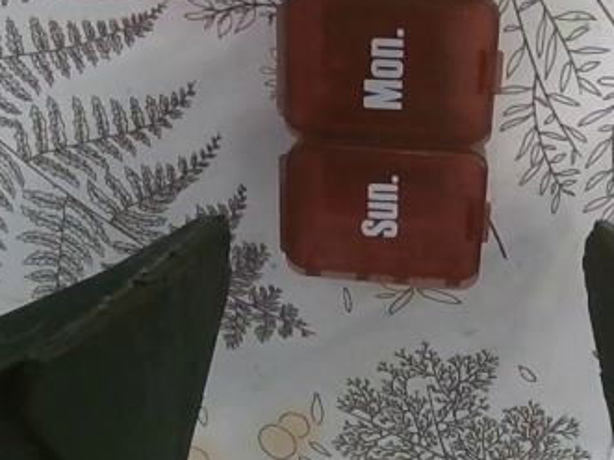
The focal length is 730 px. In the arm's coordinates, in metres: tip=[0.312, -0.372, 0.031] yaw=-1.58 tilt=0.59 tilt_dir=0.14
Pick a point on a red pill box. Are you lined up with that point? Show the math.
Red pill box: at (370, 214)
Going straight down, the gripper lands at: (403, 239)
Error right in the image ~ -0.006 m
Error up in the image ~ 0.009 m
Image right, in the arm's axes = (cos(yaw), sin(yaw)) = (cos(-1.58), sin(-1.58)) = (-0.009, -1.000)
Image up, in the arm's axes = (-sin(yaw), cos(yaw)) = (1.000, -0.009)
Move = error right * image right + error up * image up = -0.006 * (-0.009, -1.000) + 0.009 * (1.000, -0.009) = (0.009, 0.006) m
Target = tip + move = (0.312, -0.372) + (0.009, 0.006) = (0.321, -0.366) m
Distance to move = sqrt(0.009**2 + 0.006**2) = 0.011 m
Lined up (within 0.02 m)? 0.011 < 0.02, so yes
